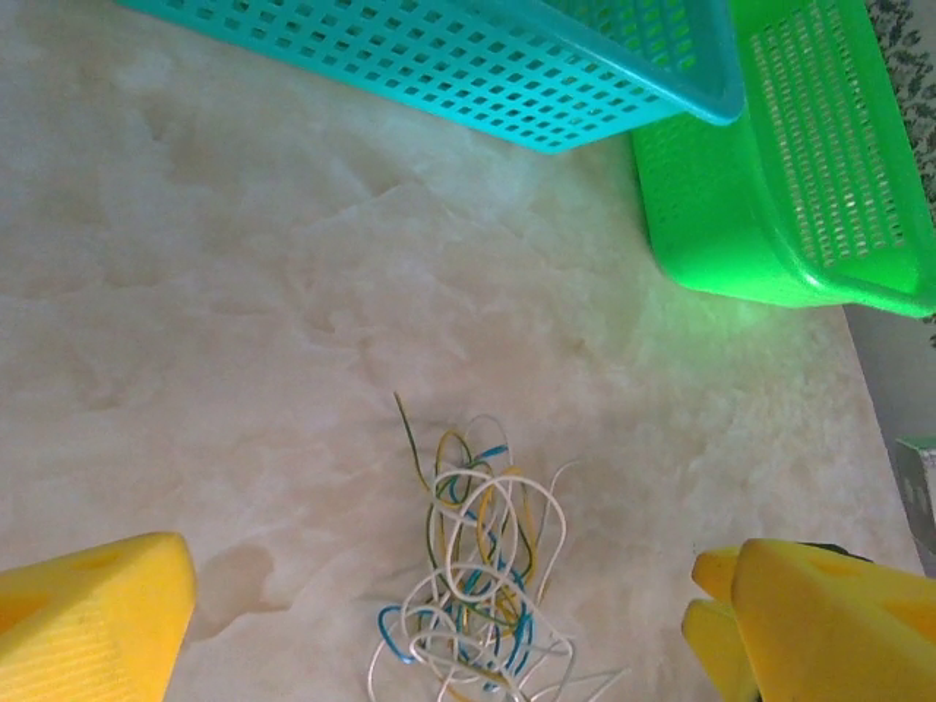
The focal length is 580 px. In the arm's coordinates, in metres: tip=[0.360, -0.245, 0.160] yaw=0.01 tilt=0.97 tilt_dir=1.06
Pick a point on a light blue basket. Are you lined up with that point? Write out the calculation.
Light blue basket: at (550, 76)
Spot straight below the gripper: (226, 559)
Offset right in the picture ≈ 0.092 m
Offset up in the picture ≈ 0.209 m
Picture right, in the arm's axes = (cos(yaw), sin(yaw)) = (cos(0.01), sin(0.01)) = (1.000, 0.010)
Picture up, in the arm's axes = (-sin(yaw), cos(yaw)) = (-0.010, 1.000)
Move = offset right · picture right + offset up · picture up = 0.092 · (1.000, 0.010) + 0.209 · (-0.010, 1.000) = (0.090, 0.210) m
Target = tip + move = (0.360, -0.245) + (0.090, 0.210) = (0.450, -0.035) m
Distance to move = √(0.090² + 0.210²) = 0.228 m
Lined up (within 0.02 m)? 0.228 ≥ 0.02, so no
